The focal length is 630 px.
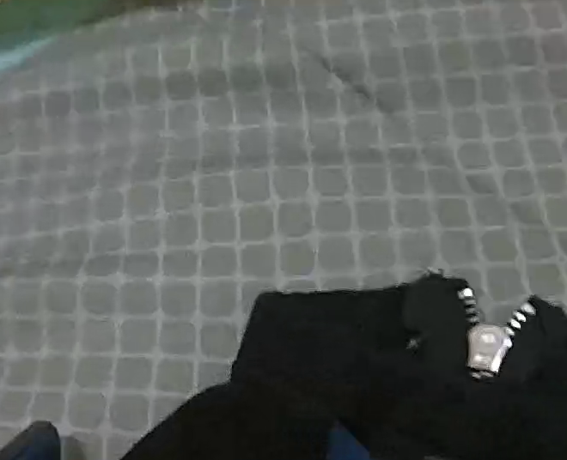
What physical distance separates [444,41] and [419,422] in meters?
0.172

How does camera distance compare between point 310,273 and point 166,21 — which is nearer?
point 310,273

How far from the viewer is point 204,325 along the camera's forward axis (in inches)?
8.00

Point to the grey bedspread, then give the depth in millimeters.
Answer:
(162, 143), 248 millimeters

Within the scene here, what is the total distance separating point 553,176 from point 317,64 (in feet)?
0.344

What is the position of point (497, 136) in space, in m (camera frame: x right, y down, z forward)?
(0.080, -0.035, 0.228)

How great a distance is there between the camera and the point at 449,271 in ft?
0.656

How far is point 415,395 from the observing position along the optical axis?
0.148m

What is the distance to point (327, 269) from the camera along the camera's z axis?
20.7 centimetres

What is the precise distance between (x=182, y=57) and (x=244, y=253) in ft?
0.346

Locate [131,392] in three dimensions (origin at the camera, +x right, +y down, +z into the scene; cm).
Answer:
(-4.8, 5.1, 19.4)

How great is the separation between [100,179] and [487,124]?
0.495ft

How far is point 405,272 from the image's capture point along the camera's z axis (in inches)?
7.96

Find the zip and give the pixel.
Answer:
(488, 346)

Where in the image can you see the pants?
[462,402]

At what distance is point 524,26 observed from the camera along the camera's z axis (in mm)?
259

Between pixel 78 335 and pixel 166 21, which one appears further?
pixel 166 21

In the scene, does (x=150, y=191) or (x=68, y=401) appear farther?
(x=150, y=191)

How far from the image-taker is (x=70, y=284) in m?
0.220

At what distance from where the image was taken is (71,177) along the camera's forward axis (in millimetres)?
247
